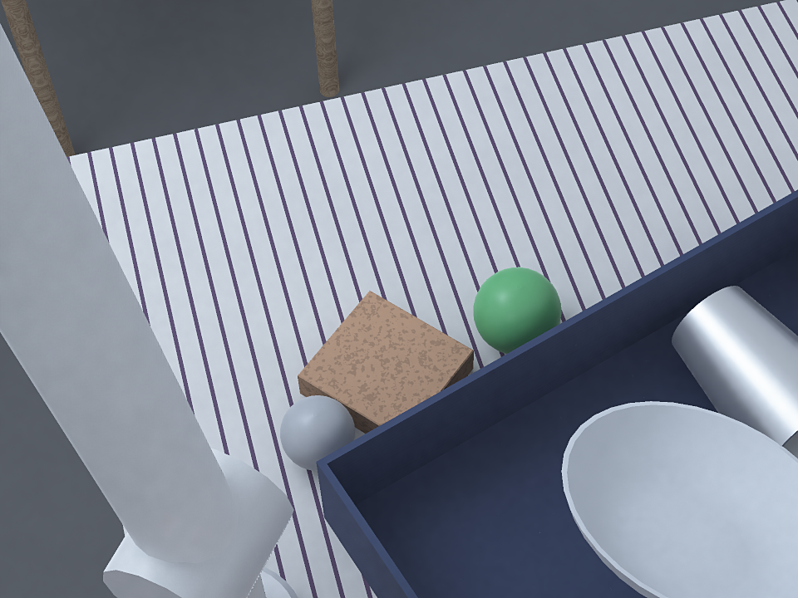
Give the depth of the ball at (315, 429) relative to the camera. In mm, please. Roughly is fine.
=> In camera coordinates, the ball at (315, 429) has a depth of 890 millimeters.
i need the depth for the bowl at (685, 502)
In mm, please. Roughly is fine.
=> The camera sees the bowl at (685, 502) at a depth of 844 millimeters.
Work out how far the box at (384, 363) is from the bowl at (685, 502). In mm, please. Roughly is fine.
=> The real-world distance between the box at (384, 363) and the bowl at (685, 502) is approximately 211 millimeters.
